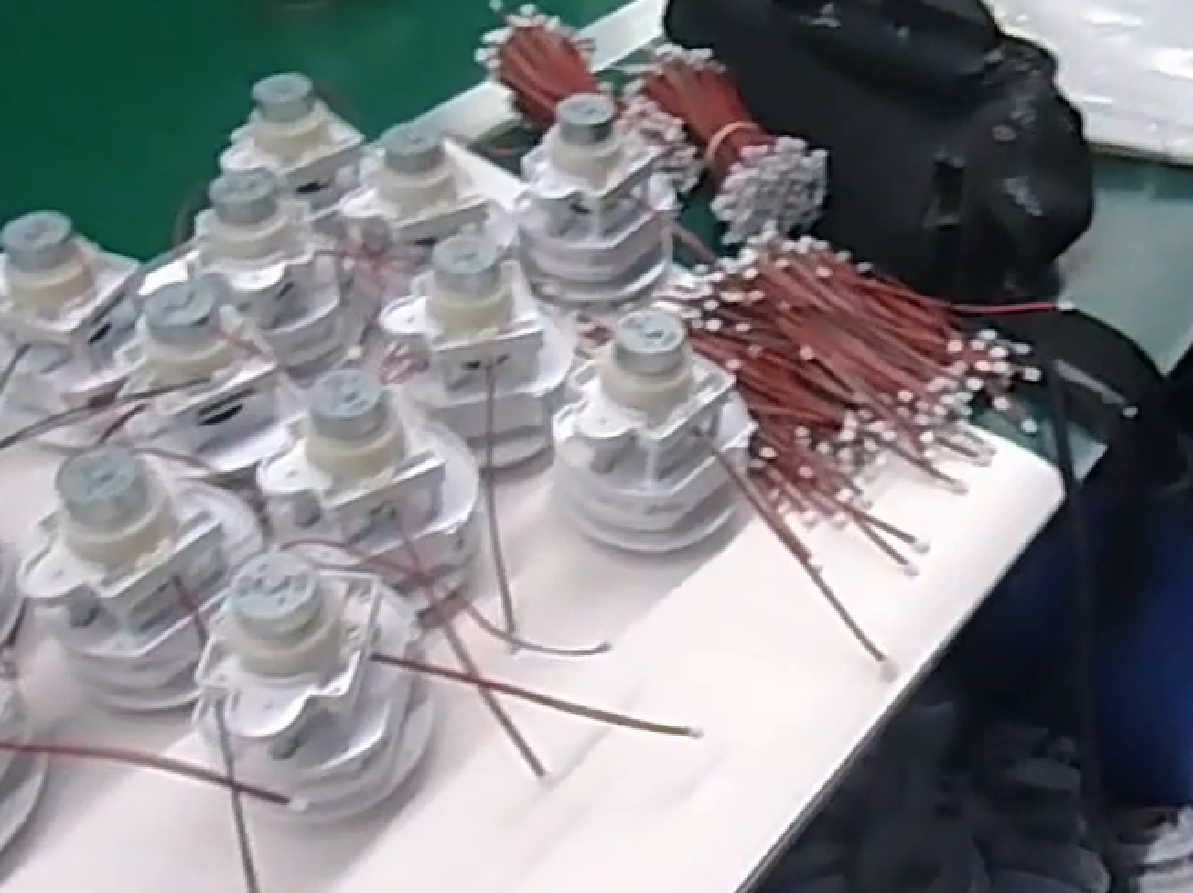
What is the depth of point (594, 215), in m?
0.490
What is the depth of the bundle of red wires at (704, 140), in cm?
58.4
